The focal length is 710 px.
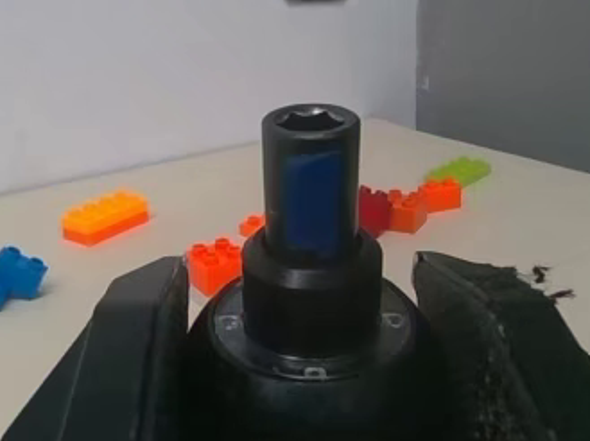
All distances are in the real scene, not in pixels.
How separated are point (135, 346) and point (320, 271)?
0.84 inches

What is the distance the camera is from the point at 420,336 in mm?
85

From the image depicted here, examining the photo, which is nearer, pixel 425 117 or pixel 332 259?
pixel 332 259

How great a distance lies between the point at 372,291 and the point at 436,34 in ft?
2.652

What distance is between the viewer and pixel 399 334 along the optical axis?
0.276 ft

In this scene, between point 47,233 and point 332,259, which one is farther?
point 47,233

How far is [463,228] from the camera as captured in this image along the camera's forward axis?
52.6 centimetres

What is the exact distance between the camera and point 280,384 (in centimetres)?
7.7

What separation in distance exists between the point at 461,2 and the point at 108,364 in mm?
813

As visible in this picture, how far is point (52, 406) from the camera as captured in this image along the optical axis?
6.5 cm

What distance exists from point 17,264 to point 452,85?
58.3cm

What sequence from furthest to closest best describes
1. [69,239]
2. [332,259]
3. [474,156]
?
[474,156], [69,239], [332,259]

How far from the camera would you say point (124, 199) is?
558 millimetres

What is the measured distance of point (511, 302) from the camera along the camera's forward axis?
0.251 feet

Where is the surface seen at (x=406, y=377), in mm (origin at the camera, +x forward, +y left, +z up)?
(80, -12, -18)

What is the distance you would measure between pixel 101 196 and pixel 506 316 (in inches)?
20.98

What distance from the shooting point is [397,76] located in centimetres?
86.7

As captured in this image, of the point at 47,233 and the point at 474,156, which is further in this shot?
the point at 474,156

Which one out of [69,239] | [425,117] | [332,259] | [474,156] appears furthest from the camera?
[425,117]

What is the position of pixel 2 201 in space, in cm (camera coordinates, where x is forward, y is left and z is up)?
(59.2, 25.1, 1.6)

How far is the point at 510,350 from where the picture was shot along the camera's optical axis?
0.227 ft

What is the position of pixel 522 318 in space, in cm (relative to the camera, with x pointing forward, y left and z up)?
(7.4, -2.3, -1.0)

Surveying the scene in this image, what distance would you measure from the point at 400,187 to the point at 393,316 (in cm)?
54.5
